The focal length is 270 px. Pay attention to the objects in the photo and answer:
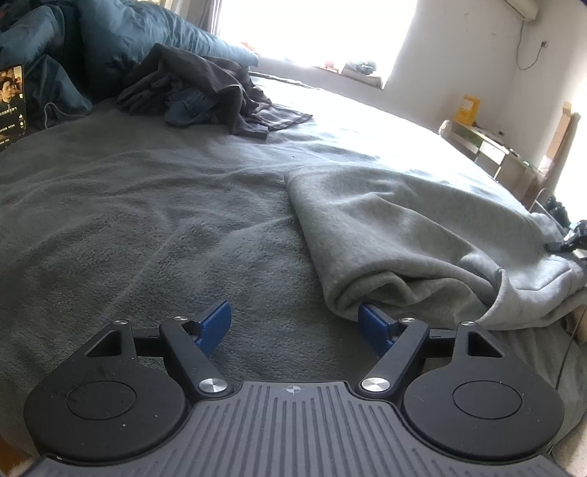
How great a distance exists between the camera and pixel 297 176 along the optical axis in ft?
0.930

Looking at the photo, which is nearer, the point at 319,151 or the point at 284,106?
the point at 319,151

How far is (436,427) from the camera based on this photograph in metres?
0.044

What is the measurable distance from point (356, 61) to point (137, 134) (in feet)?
7.784

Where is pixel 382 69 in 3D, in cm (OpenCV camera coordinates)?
(76.0, -151.3, 197.8)

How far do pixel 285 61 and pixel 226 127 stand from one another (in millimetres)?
1824

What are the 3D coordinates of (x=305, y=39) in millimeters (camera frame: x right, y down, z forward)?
(94, -1813, 1971)

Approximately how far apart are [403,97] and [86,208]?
7.786 feet

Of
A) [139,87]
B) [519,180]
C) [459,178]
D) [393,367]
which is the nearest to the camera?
[393,367]

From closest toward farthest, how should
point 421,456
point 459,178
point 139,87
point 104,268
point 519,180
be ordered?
point 421,456 < point 104,268 < point 139,87 < point 459,178 < point 519,180

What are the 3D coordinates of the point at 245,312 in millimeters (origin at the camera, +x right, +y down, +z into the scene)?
(-31, 44, 169)

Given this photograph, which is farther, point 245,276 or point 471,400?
point 245,276

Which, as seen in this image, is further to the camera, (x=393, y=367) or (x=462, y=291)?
(x=462, y=291)

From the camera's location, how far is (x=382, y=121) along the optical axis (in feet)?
3.366

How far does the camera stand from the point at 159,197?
0.237 m

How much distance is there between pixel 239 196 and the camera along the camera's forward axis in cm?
27.5

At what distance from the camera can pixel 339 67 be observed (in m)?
2.057

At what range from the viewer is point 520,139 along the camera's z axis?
1.620 m

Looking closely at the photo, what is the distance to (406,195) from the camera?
272mm

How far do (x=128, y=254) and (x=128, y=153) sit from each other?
0.193m

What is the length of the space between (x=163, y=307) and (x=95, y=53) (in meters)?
0.609

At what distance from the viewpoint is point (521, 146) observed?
1.620 meters

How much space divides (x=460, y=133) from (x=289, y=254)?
237.6cm
